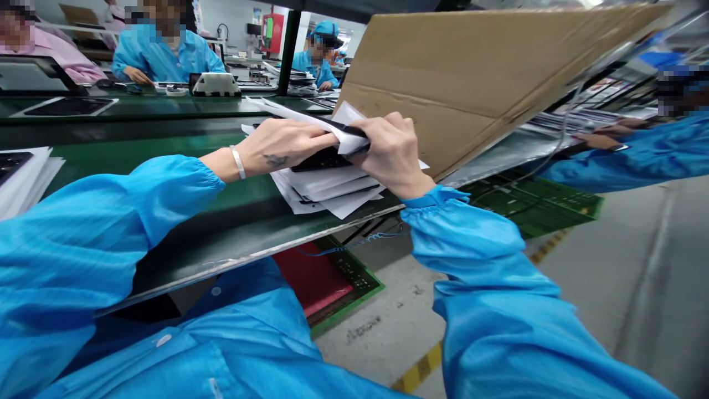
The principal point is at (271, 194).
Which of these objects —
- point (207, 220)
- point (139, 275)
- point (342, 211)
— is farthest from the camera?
point (342, 211)

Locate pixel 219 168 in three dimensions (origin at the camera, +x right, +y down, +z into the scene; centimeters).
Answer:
(-6.0, -4.0, 20.1)

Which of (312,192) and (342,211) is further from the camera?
(342,211)

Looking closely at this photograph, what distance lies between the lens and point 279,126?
0.181 metres

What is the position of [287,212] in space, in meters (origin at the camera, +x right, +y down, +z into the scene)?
(0.029, 0.042, 0.320)

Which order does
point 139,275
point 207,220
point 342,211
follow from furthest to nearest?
point 342,211 > point 207,220 > point 139,275

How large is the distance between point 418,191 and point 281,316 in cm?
36.0

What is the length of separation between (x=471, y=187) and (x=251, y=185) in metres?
1.486

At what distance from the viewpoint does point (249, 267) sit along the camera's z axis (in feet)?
1.339

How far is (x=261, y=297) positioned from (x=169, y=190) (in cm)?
35.2

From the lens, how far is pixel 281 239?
0.891 feet

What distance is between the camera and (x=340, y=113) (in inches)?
16.25

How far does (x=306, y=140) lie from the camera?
17.7 centimetres

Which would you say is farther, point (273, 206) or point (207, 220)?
point (273, 206)

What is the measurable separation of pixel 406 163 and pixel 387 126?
6.4cm

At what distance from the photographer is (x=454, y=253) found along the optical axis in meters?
0.218

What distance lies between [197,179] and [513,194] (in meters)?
1.723

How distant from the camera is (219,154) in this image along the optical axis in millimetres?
199

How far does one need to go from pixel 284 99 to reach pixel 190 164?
1.148 metres

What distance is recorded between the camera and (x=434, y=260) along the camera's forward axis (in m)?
0.262

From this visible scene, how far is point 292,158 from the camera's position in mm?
190

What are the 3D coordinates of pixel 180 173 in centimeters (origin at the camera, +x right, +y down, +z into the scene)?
(-8.3, -2.6, 15.8)
